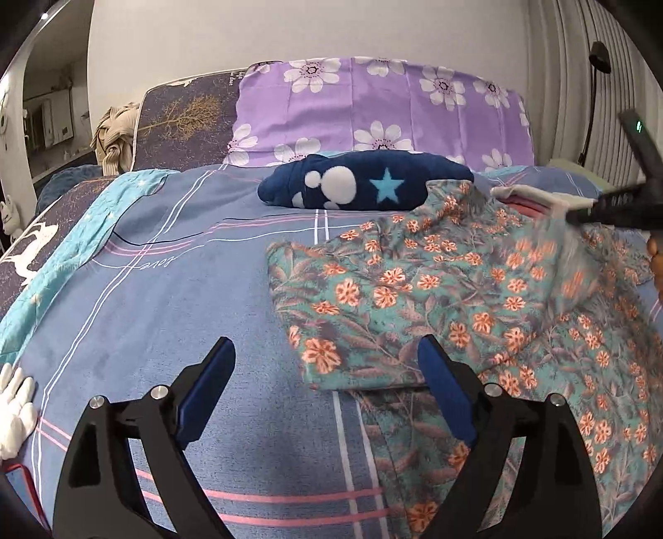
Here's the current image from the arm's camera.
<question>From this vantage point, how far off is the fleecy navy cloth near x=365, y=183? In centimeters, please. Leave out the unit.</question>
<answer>38.1</answer>
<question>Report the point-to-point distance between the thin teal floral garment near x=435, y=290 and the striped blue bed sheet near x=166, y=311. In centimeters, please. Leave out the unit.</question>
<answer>24.6</answer>
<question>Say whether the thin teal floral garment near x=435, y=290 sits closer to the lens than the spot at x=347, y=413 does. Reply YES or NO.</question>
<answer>NO.</answer>
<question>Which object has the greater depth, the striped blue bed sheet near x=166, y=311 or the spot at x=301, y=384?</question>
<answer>striped blue bed sheet near x=166, y=311</answer>
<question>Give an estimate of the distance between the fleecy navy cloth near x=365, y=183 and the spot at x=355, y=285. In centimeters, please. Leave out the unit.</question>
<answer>23.9</answer>
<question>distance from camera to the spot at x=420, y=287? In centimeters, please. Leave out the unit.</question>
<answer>20.0</answer>
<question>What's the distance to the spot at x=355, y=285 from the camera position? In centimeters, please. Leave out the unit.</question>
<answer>19.6</answer>
